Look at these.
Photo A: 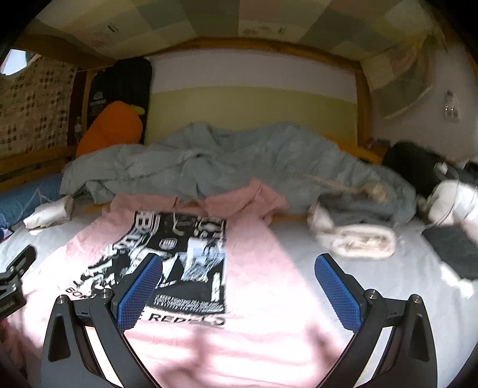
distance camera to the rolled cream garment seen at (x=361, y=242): 28.5 cm
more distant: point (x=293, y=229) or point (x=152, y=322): point (x=293, y=229)
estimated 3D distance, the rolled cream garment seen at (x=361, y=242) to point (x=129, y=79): 135.1 cm
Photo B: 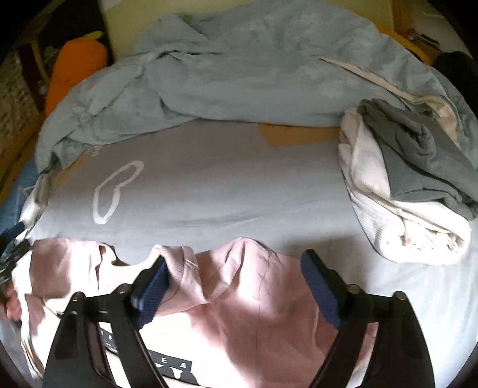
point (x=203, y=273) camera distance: 14.8 cm
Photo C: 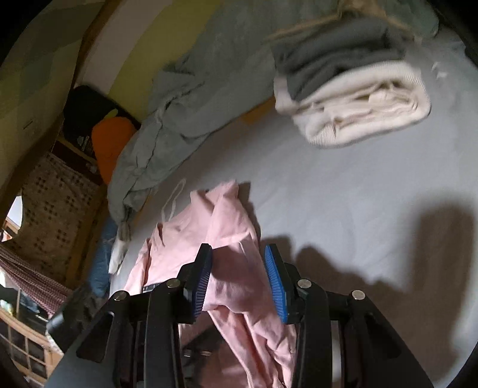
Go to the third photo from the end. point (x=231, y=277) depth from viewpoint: 25.6 cm
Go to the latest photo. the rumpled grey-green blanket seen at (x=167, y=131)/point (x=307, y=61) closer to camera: point (x=307, y=61)
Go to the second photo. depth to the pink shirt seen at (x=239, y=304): 13.6 cm
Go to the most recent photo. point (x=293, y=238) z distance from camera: 16.2 cm
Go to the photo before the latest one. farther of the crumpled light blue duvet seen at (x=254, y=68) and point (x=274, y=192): the crumpled light blue duvet seen at (x=254, y=68)
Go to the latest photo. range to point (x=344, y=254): 11.8 cm
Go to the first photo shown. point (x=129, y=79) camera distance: 81.1 cm
